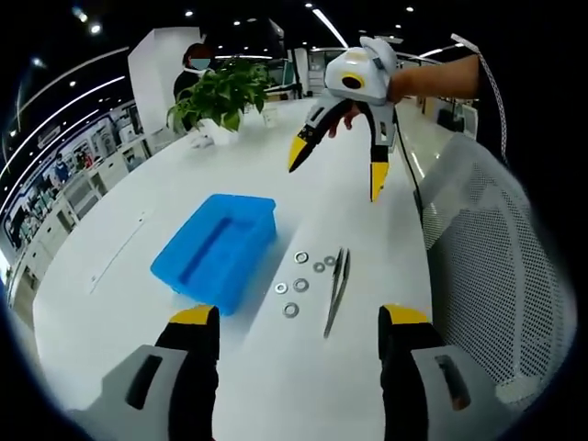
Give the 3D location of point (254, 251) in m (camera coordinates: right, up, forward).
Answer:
(-0.054, -0.037, 0.237)

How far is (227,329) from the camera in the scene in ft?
0.614

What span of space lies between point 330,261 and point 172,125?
2.198ft

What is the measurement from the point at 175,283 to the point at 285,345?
0.460ft

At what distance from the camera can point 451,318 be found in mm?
164

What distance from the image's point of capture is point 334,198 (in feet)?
1.138

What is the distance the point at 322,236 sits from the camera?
0.922ft

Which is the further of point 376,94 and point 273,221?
point 273,221

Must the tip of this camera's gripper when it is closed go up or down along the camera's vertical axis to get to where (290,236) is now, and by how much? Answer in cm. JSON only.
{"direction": "up", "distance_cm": 3.6}

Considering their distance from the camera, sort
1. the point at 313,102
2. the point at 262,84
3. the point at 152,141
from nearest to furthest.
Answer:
the point at 262,84
the point at 313,102
the point at 152,141

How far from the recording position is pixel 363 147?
0.523m

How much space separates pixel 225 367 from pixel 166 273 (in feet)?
0.470

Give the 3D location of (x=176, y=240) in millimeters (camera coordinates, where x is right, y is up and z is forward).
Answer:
(-165, -25, 227)

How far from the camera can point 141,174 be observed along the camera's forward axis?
635 millimetres

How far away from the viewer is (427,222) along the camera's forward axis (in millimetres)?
322

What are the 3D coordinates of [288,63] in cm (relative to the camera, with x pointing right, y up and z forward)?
(-8.7, 142.0, 132.0)

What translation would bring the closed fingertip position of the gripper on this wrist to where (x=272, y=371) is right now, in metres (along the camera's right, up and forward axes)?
(-0.029, -0.091, 0.035)

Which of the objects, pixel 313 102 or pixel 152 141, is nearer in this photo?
pixel 313 102

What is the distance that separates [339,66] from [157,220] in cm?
44.7

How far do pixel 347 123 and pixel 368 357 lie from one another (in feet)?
1.071

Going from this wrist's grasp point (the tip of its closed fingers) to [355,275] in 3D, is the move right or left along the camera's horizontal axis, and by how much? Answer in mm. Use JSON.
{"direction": "right", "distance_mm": 68}

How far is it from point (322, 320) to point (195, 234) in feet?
0.688

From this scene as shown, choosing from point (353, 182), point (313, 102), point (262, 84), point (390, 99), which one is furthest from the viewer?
point (313, 102)

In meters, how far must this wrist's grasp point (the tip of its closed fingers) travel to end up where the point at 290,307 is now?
0.099

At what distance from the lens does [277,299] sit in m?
0.215

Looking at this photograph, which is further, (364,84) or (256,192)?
(256,192)

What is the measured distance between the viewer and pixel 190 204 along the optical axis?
386mm
